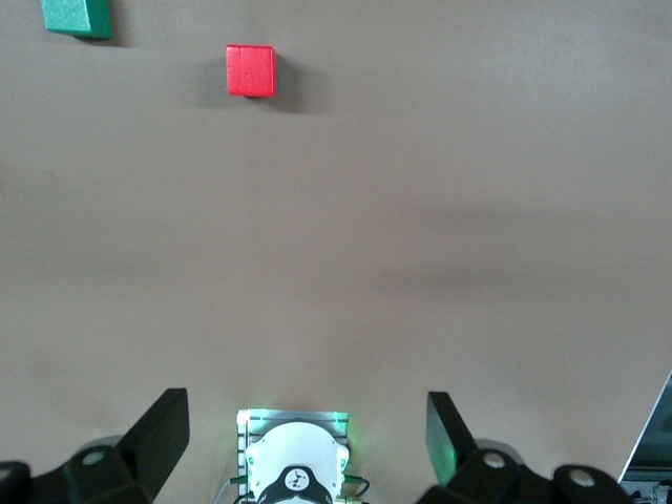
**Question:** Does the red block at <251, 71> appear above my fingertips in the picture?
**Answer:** yes

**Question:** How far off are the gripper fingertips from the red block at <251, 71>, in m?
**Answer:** roughly 0.408m

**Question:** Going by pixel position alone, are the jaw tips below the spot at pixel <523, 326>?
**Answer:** yes

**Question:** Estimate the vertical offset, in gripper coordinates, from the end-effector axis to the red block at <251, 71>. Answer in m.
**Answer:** up by 0.231m

